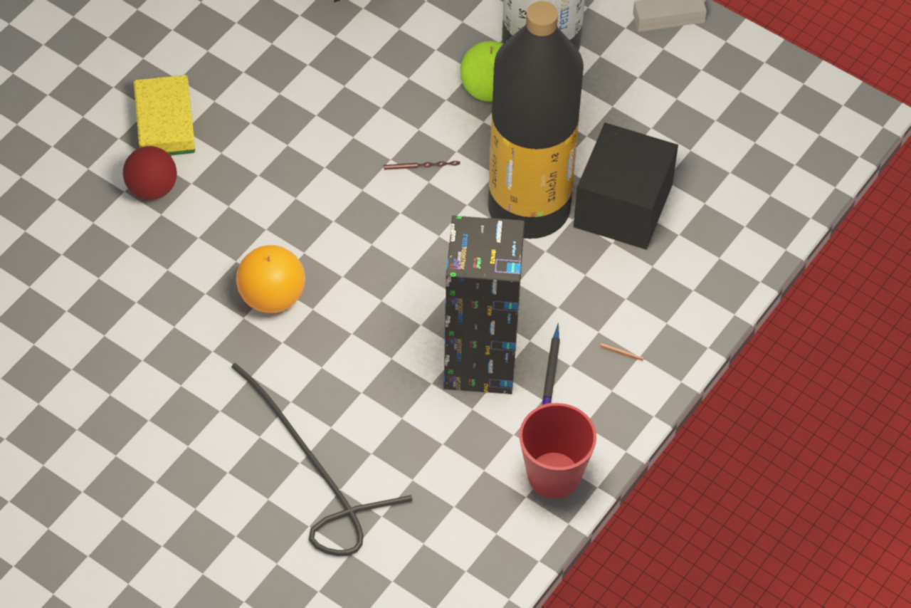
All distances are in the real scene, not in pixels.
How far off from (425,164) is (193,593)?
55.3 cm

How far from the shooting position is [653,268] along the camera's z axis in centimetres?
252.6

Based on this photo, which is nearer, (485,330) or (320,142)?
(485,330)

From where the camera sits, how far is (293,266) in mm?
2453

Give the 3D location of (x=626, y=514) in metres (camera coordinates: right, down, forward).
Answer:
(0.231, 0.283, 3.272)

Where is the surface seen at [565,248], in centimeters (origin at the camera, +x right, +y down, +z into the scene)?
(11.5, -5.8, 253.8)

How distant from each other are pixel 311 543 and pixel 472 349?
0.245 m

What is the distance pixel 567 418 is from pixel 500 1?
23.00 inches

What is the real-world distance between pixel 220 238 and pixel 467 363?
0.321 meters

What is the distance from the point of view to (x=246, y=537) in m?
2.345

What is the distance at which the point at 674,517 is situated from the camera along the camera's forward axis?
3270 millimetres

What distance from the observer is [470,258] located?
2282 mm

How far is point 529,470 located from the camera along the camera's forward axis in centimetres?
234.4

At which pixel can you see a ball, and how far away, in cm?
[149, 173], 252.1 cm

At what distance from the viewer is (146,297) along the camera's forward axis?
8.192 feet

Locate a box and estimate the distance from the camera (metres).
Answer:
(482,303), 2.305 metres

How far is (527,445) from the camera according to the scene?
2.355m

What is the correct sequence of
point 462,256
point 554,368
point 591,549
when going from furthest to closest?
point 591,549 > point 554,368 > point 462,256

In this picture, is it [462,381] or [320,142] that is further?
[320,142]
